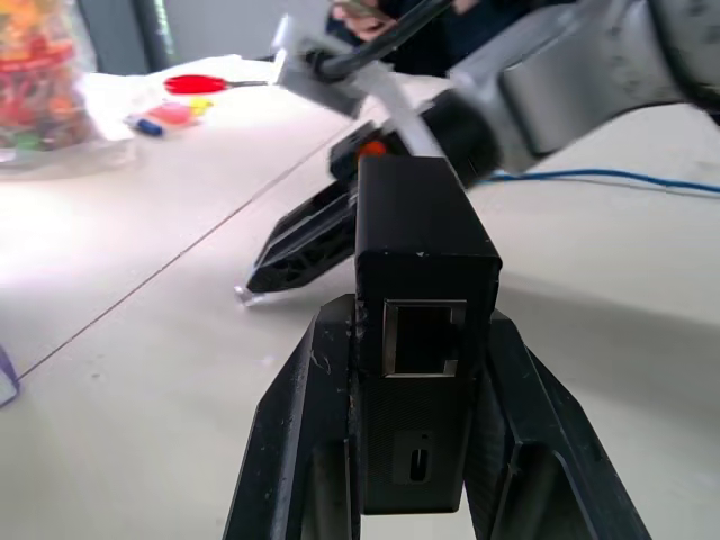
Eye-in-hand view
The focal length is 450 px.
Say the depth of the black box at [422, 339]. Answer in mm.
70 millimetres
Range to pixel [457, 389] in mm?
72 millimetres
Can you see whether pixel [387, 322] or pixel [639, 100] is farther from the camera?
pixel [639, 100]
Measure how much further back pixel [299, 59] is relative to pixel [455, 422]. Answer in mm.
85 millimetres
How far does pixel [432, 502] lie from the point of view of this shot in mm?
83 millimetres
